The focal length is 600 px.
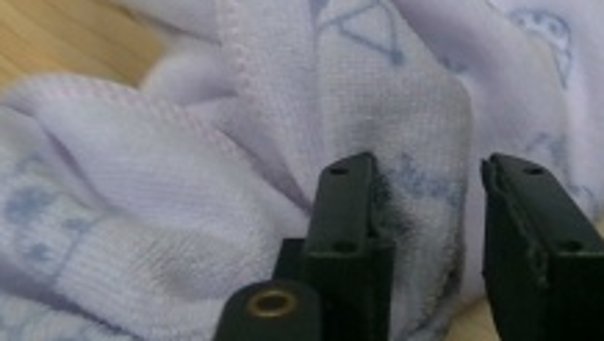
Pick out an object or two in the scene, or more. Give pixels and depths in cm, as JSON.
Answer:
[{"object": "towel", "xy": [405, 40], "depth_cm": 11.1}]

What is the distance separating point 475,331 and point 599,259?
0.069 meters

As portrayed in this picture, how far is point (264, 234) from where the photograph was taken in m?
0.112

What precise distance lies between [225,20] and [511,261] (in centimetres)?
7.0

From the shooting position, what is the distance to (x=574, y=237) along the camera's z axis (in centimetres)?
7.2

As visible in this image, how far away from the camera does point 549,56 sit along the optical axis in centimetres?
14.5

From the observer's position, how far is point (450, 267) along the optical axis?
4.32 inches

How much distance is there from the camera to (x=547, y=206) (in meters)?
0.080

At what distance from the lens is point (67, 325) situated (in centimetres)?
10.4

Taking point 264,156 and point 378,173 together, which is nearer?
point 378,173

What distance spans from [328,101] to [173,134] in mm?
36

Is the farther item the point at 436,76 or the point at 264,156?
the point at 264,156

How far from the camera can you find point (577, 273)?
0.224 ft

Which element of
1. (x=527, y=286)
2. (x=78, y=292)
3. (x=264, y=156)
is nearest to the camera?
(x=527, y=286)

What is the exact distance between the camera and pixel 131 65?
0.553ft

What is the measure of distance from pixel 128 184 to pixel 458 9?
84mm

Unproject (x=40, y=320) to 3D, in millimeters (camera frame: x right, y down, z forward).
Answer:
(-42, 24, 105)

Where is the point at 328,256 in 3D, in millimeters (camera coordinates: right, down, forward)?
(3, 10, 73)
